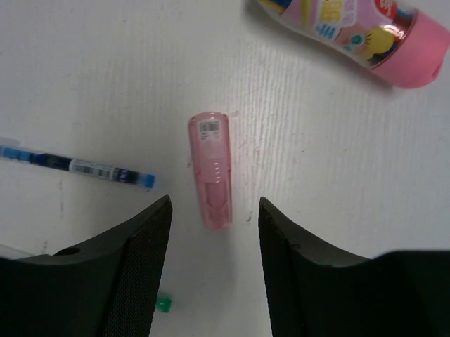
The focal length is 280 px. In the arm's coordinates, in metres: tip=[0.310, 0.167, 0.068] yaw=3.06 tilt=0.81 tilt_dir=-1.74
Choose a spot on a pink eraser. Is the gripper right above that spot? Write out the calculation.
Pink eraser: at (211, 170)
Going straight down, the gripper lands at: (210, 190)
Error right in the image ≈ 0.001 m
Error up in the image ≈ 0.014 m
Image right, in the arm's axes = (cos(yaw), sin(yaw)) = (cos(3.06), sin(3.06)) = (-0.997, 0.082)
Image up, in the arm's axes = (-sin(yaw), cos(yaw)) = (-0.082, -0.997)
Move = error right · image right + error up · image up = 0.001 · (-0.997, 0.082) + 0.014 · (-0.082, -0.997) = (-0.002, -0.014) m
New position = tip + move = (0.310, 0.167) + (-0.002, -0.014) = (0.308, 0.153) m
Length of the move = √((-0.002)² + (-0.014)²) = 0.014 m
Lined up (within 0.02 m)? 0.014 < 0.02, so yes
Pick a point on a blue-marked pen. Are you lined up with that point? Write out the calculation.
Blue-marked pen: at (77, 165)
Going straight down, the gripper lands at: (210, 190)
Error right in the image ≈ -0.092 m
Error up in the image ≈ 0.019 m
Image right, in the arm's axes = (cos(yaw), sin(yaw)) = (cos(3.06), sin(3.06)) = (-0.997, 0.082)
Image up, in the arm's axes = (-sin(yaw), cos(yaw)) = (-0.082, -0.997)
Move = error right · image right + error up · image up = -0.092 · (-0.997, 0.082) + 0.019 · (-0.082, -0.997) = (0.090, -0.026) m
New position = tip + move = (0.310, 0.167) + (0.090, -0.026) = (0.400, 0.141) m
Length of the move = √(0.090² + (-0.026)²) = 0.094 m
Lined up (within 0.02 m)? 0.094 ≥ 0.02, so no
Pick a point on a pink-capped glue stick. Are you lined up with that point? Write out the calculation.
Pink-capped glue stick: at (358, 31)
Going straight down, the gripper lands at: (210, 190)
Error right in the image ≈ 0.091 m
Error up in the image ≈ 0.103 m
Image right, in the arm's axes = (cos(yaw), sin(yaw)) = (cos(3.06), sin(3.06)) = (-0.997, 0.082)
Image up, in the arm's axes = (-sin(yaw), cos(yaw)) = (-0.082, -0.997)
Move = error right · image right + error up · image up = 0.091 · (-0.997, 0.082) + 0.103 · (-0.082, -0.997) = (-0.099, -0.095) m
New position = tip + move = (0.310, 0.167) + (-0.099, -0.095) = (0.211, 0.072) m
Length of the move = √((-0.099)² + (-0.095)²) = 0.137 m
Lined up (within 0.02 m)? 0.137 ≥ 0.02, so no
